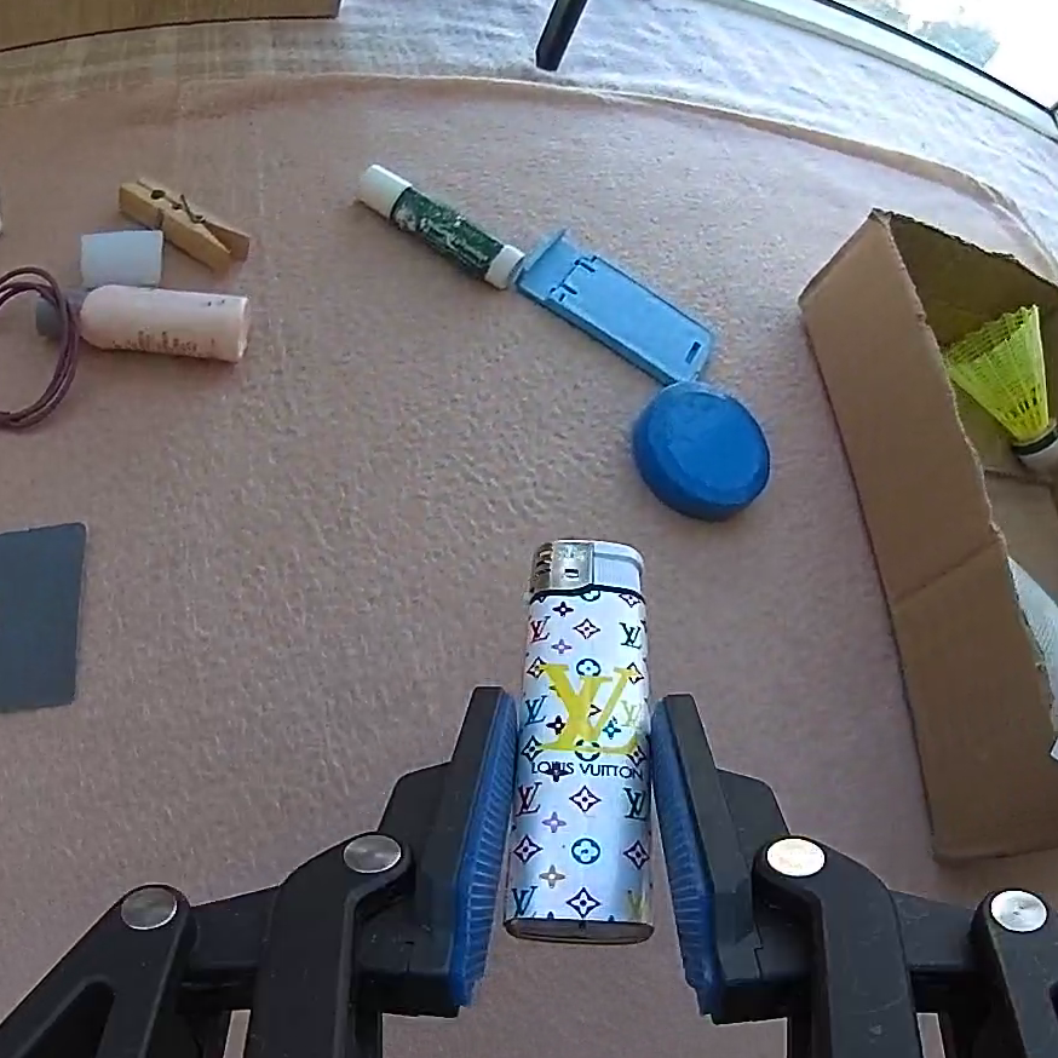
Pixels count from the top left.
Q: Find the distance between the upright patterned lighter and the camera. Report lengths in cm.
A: Approx. 10.8 cm.
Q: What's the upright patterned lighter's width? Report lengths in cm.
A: Approx. 2.0 cm.
